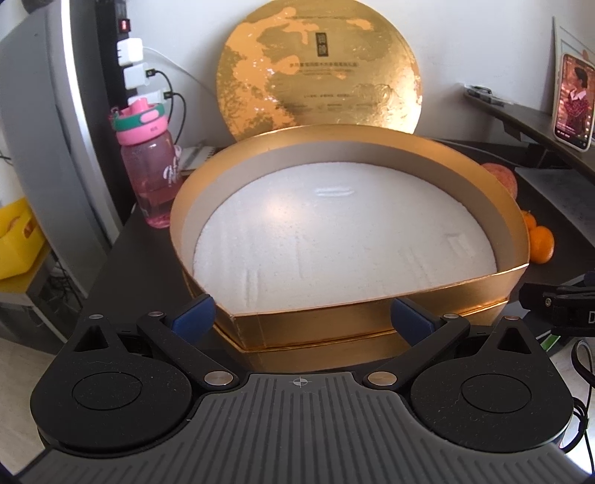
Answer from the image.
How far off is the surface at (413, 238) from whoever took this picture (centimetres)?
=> 29.8 cm
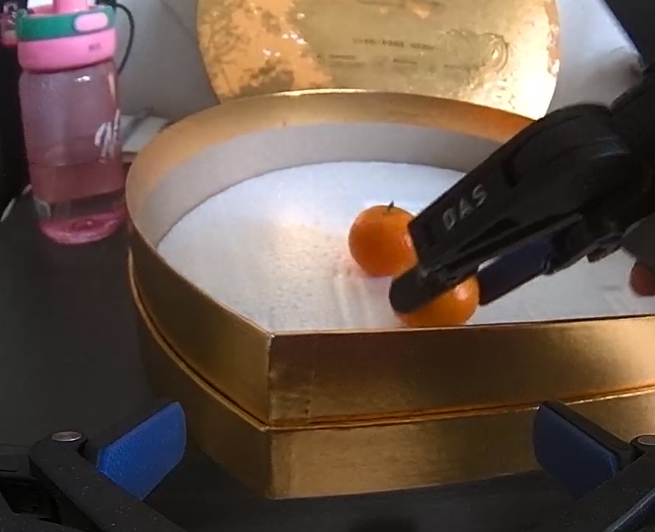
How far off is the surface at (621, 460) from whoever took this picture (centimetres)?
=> 9.0 cm
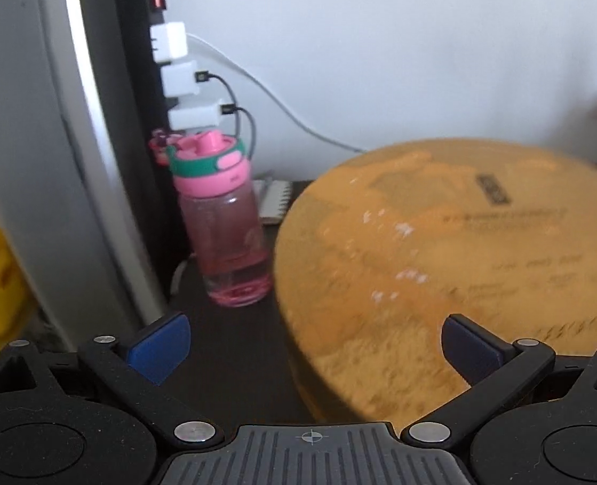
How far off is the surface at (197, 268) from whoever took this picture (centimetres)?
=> 46.5 cm
